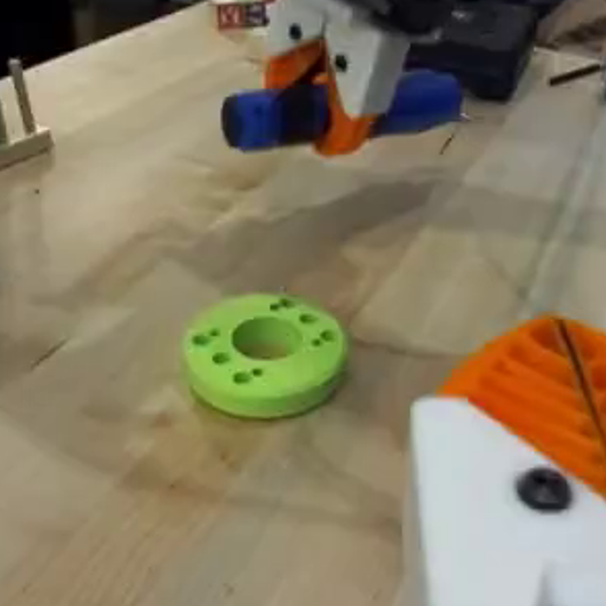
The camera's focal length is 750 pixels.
Input: To pick up the green disc at 264,343, how wide is it across?
1: 3.3 inches
2: 5.0 inches
Output: 1
Input: What's the camera depth reading for the green disc at 264,343?
1: 16.8 inches
2: 8.5 inches
3: 12.0 inches
Output: 1
